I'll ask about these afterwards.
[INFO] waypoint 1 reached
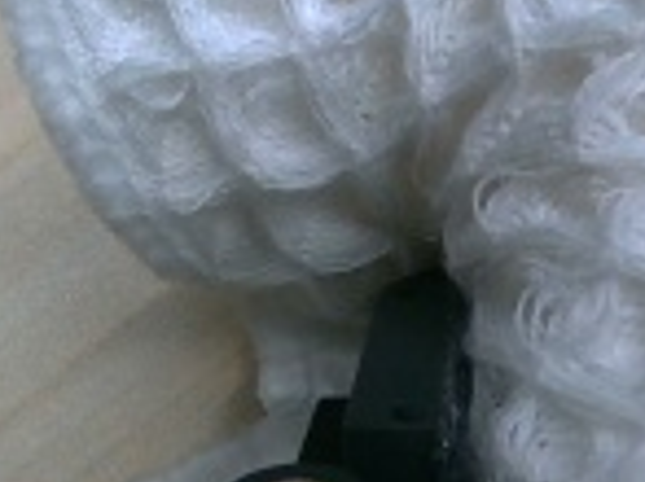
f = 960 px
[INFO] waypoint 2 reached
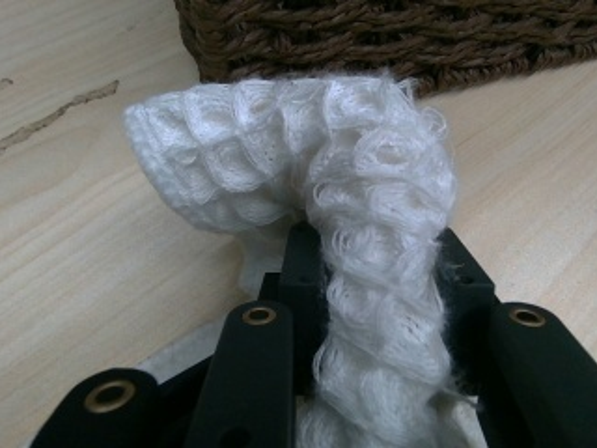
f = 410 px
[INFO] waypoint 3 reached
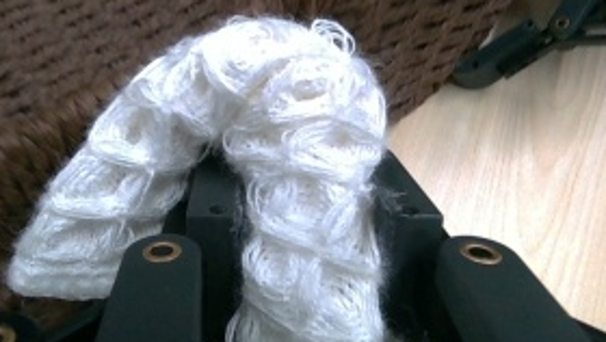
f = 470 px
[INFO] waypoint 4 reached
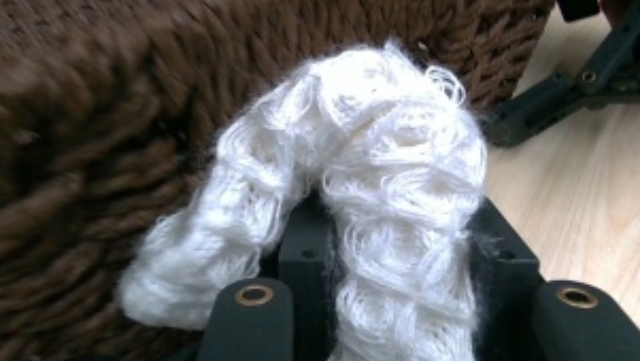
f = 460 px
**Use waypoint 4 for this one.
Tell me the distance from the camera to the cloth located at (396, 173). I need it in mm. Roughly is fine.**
77 mm

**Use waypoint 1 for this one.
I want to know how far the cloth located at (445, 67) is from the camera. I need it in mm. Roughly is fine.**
74 mm

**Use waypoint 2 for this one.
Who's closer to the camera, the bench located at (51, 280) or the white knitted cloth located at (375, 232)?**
the white knitted cloth

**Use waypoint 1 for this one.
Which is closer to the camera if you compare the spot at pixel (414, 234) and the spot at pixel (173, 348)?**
the spot at pixel (414, 234)

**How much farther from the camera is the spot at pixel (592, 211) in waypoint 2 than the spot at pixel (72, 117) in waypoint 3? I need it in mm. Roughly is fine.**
70 mm

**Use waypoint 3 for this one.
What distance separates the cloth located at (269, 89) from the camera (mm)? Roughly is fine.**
74 mm

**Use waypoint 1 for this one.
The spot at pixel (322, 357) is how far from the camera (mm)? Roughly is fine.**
99 mm

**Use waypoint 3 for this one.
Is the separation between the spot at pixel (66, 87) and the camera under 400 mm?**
yes

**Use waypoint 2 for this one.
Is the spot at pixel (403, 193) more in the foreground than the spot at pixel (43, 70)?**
yes

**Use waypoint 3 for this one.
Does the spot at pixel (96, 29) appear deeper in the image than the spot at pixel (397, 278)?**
yes

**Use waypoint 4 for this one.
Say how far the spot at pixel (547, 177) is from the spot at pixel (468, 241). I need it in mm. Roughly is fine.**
152 mm

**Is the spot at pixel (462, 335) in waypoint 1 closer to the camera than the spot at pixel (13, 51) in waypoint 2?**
yes

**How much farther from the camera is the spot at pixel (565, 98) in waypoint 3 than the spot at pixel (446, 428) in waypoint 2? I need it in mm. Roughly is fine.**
182 mm

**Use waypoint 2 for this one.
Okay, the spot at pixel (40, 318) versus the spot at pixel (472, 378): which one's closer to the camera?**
the spot at pixel (472, 378)

